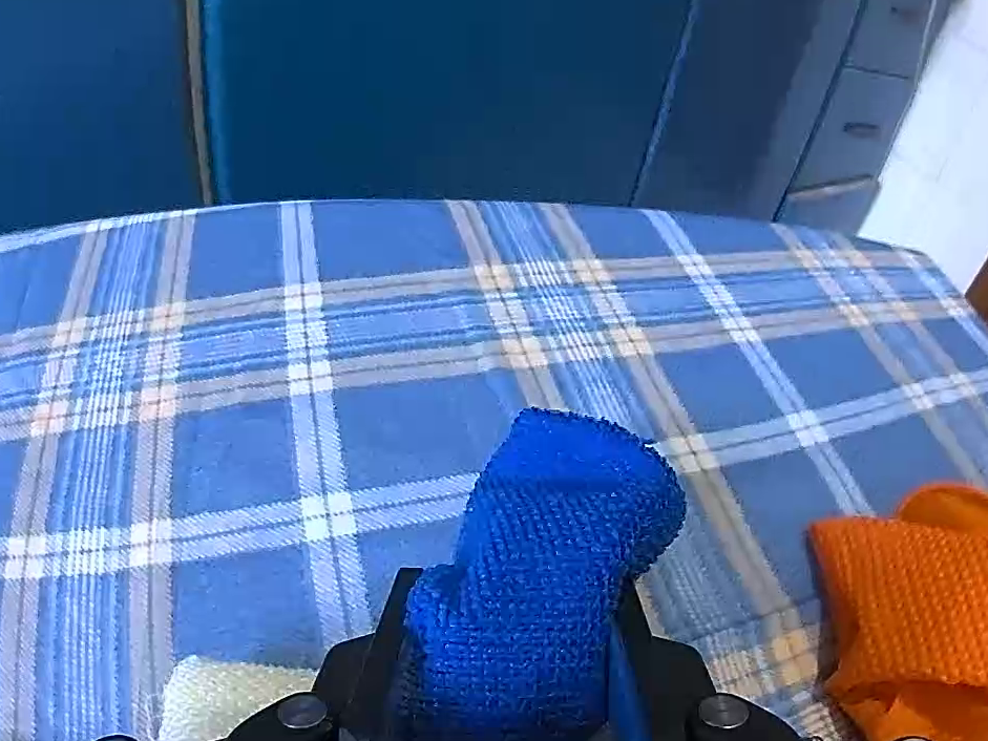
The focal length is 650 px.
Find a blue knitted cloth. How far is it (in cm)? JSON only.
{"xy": [572, 510], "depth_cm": 12.0}
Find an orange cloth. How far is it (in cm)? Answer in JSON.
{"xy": [968, 643], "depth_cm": 10.8}
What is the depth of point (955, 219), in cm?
103.7
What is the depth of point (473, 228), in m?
0.244
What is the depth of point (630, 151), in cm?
65.2
